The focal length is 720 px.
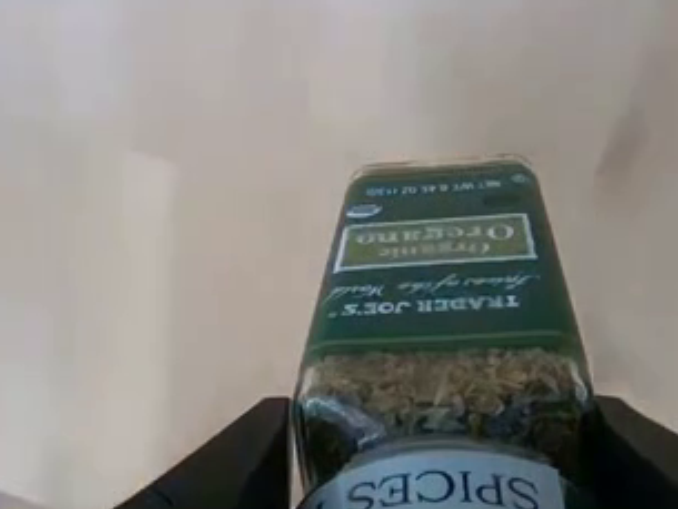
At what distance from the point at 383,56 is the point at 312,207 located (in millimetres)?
56

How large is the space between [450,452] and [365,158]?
169 millimetres

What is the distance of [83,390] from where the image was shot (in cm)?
31.2

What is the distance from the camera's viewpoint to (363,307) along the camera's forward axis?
0.112m

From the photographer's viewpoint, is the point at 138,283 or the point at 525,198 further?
the point at 138,283

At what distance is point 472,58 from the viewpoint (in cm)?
22.1

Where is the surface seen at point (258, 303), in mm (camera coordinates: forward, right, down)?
(272, -30, 19)

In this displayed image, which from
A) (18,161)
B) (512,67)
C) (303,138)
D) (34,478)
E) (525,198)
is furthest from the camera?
(34,478)

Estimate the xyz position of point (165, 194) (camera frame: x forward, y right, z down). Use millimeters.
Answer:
(266, -63, -21)

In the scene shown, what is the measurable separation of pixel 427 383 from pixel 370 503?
2.3 centimetres

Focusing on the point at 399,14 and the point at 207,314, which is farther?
the point at 207,314

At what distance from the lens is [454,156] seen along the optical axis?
0.233m

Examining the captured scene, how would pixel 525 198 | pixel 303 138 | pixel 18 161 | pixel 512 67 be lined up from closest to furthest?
pixel 525 198, pixel 512 67, pixel 303 138, pixel 18 161

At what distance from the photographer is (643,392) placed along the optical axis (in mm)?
242

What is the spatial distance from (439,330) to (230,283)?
176 mm

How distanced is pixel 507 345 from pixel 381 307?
21mm

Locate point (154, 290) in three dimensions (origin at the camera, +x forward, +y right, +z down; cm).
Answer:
(28.3, -7.2, 1.4)

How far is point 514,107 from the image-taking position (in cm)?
22.2

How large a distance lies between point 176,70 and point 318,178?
0.060 metres

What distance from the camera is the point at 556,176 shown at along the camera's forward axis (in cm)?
22.6

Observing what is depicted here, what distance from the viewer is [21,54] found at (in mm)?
262

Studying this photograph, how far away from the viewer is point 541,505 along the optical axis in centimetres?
7.6
